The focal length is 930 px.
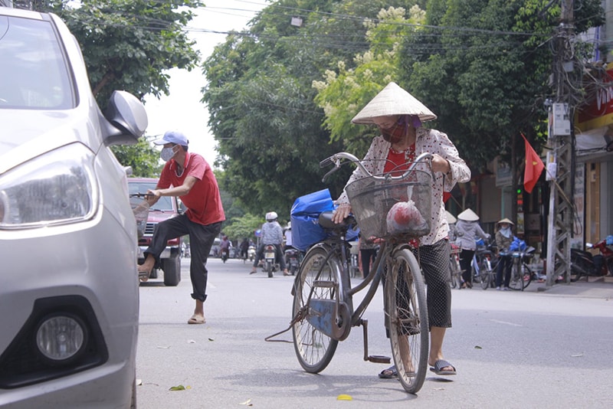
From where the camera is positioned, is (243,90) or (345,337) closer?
(345,337)

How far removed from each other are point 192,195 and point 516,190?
1869cm

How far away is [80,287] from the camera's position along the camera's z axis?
285cm

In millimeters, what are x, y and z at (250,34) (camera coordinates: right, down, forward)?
(-2499, -7635, 42031)

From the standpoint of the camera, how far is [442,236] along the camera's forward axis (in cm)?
568

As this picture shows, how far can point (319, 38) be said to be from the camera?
36750 millimetres

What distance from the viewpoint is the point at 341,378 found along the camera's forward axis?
5.89 meters

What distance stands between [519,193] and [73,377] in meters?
27.0

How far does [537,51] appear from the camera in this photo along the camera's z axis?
933 inches

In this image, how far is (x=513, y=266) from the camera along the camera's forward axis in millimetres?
21109

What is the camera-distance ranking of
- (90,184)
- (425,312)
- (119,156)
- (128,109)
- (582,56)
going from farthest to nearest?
(119,156)
(582,56)
(425,312)
(128,109)
(90,184)

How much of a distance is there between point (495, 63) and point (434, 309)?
752 inches

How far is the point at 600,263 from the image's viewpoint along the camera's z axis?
71.6ft

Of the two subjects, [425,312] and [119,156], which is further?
[119,156]

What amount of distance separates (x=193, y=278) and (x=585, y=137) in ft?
57.7

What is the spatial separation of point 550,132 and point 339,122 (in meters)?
10.2

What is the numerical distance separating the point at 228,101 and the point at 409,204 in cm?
4068

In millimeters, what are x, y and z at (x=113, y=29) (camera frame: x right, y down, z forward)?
(-4776, -4322, 23062)

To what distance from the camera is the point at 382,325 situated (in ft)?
31.3

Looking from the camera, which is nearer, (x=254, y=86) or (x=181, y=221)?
(x=181, y=221)

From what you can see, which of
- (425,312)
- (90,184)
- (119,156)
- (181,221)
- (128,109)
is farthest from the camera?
(119,156)

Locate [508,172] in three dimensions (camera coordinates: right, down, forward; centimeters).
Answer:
(684, -108, 3164)

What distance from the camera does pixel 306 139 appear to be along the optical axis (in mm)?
36031
